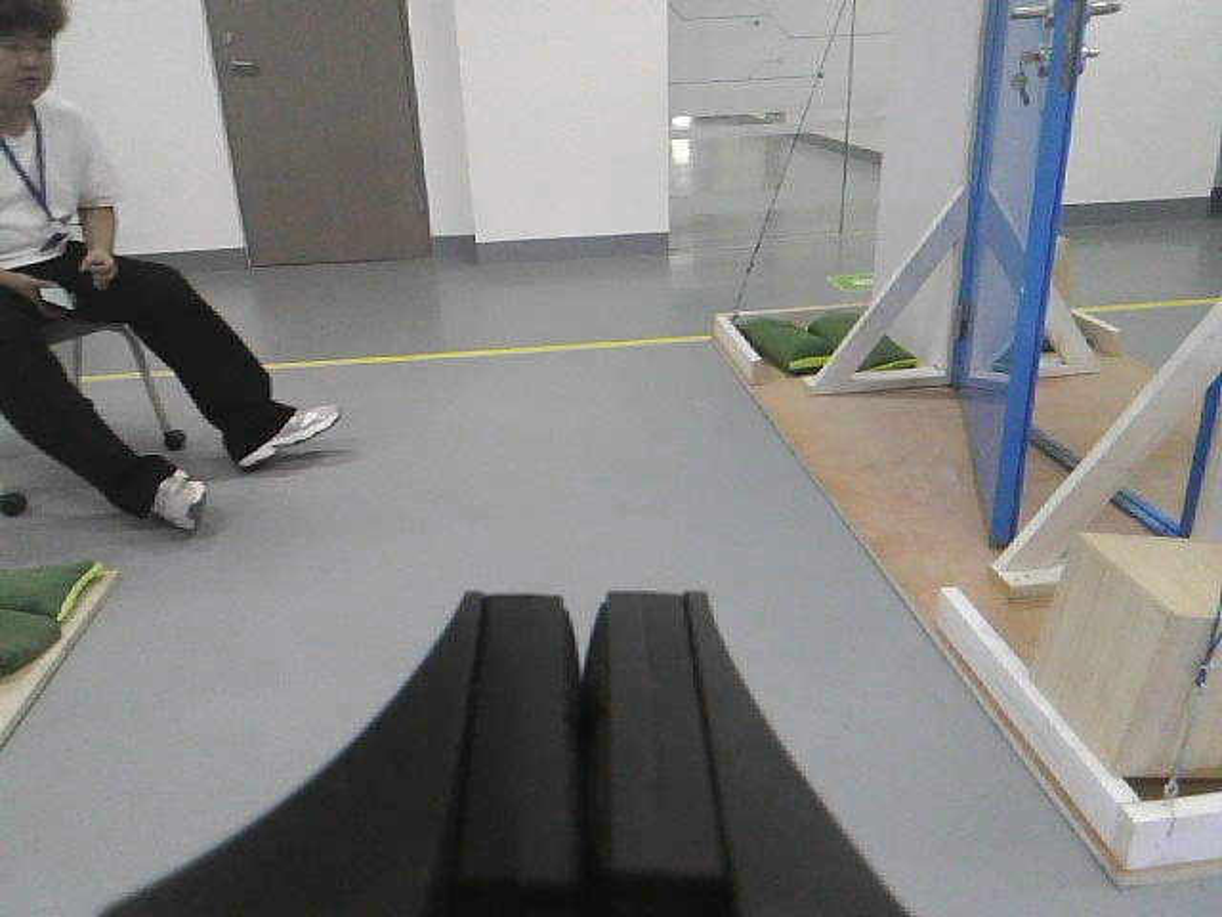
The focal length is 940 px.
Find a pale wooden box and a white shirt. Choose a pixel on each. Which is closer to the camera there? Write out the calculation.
Pale wooden box: pixel (1135, 602), depth ≈ 119.3 cm
White shirt: pixel (83, 180), depth ≈ 210.4 cm
Compare the depths: 119.3 < 210.4
Closer to the camera: pale wooden box
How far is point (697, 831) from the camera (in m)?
0.084
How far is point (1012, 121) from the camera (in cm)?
200.0
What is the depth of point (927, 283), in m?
2.829
